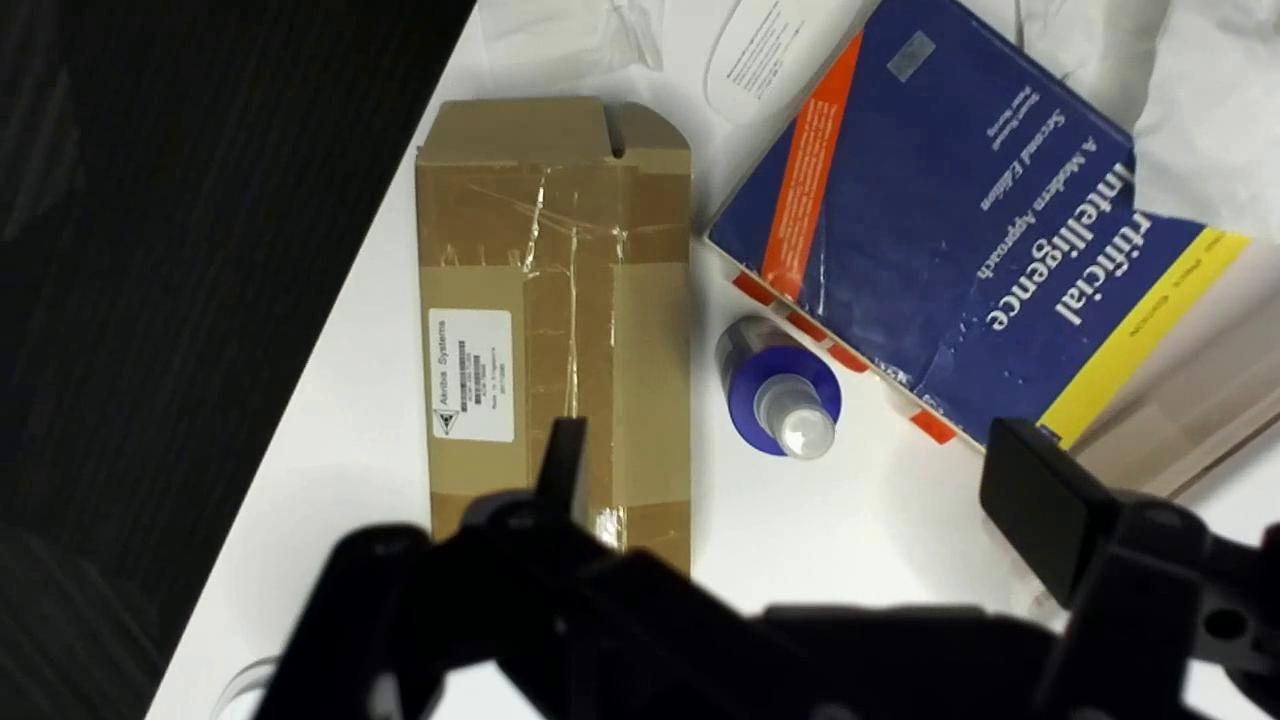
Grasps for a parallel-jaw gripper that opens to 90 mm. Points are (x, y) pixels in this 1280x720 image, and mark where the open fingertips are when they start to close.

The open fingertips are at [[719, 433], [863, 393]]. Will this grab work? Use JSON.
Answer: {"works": true}

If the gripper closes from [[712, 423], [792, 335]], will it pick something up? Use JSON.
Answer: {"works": false, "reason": "slips"}

